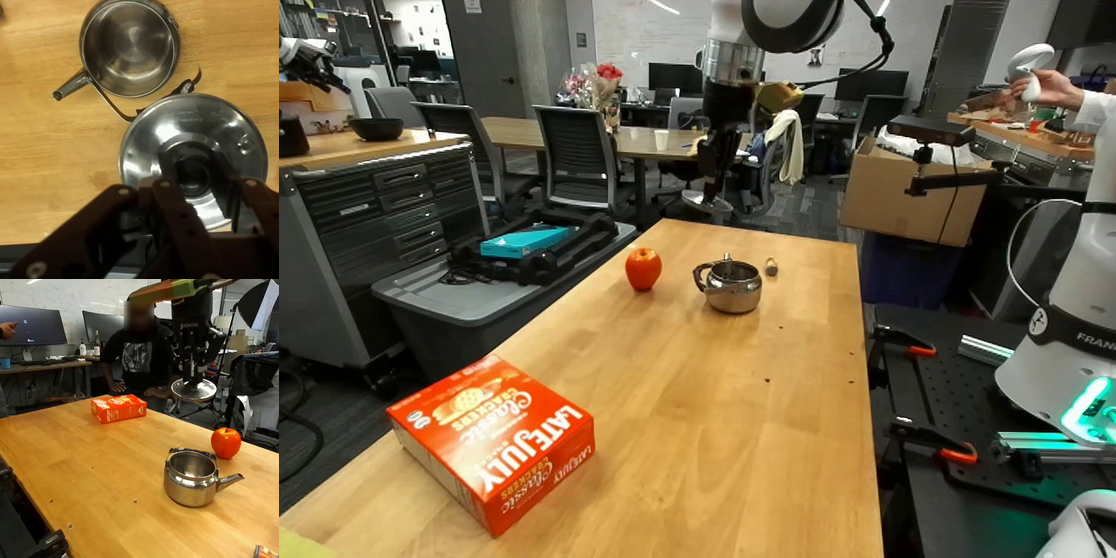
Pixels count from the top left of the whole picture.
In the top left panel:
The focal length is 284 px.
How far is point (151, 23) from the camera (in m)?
0.344
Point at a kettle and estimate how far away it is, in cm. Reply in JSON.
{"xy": [130, 47], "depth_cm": 36.7}
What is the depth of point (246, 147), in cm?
17.9
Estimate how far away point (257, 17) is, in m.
0.348
